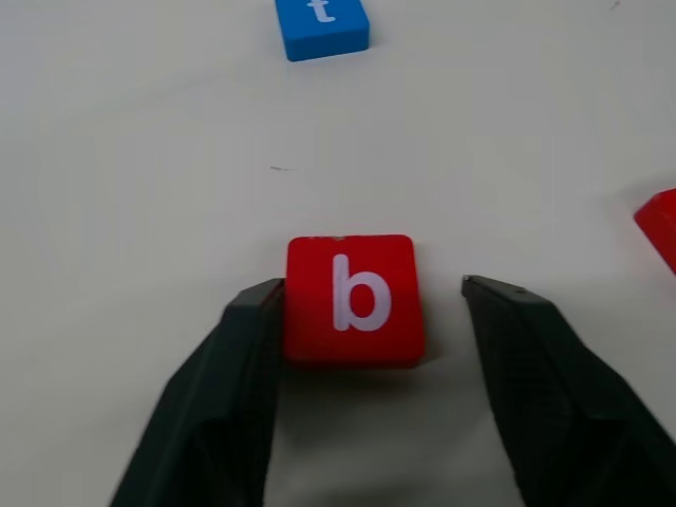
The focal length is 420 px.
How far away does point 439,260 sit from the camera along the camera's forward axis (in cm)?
10.9

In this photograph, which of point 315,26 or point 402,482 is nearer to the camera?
point 402,482

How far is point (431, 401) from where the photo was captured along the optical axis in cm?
9.2

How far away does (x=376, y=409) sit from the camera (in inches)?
3.59

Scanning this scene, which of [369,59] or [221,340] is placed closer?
[221,340]

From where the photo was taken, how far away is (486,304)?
92mm

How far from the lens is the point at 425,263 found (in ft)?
0.355

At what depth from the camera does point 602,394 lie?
0.203ft

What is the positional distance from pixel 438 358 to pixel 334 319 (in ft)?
0.088

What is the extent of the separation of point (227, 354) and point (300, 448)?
0.032m

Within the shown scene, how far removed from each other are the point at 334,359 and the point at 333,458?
0.020 m

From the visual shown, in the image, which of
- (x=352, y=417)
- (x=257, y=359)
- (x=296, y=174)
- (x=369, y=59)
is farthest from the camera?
(x=369, y=59)

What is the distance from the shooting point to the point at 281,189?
12.2 centimetres

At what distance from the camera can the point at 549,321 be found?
0.241ft

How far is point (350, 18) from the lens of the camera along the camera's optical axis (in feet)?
0.488

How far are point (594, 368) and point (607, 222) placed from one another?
68mm

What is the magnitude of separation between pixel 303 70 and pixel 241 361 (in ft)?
0.386

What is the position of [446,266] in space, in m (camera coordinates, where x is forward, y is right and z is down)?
(0.108, 0.029, 0.004)

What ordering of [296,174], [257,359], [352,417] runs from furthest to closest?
[296,174], [352,417], [257,359]

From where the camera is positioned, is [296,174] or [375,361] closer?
[375,361]

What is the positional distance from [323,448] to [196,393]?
1.43 inches

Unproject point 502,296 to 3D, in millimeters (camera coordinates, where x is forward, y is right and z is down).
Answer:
(86, 35, 9)

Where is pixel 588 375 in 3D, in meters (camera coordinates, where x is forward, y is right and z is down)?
(0.064, 0.040, 0.019)
